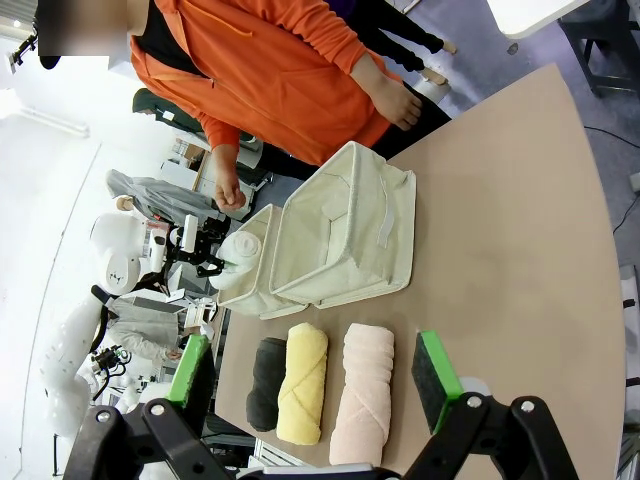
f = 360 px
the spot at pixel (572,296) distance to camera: 13 inches
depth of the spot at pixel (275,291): 27 inches
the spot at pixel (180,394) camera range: 4 inches
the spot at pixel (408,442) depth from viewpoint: 17 inches
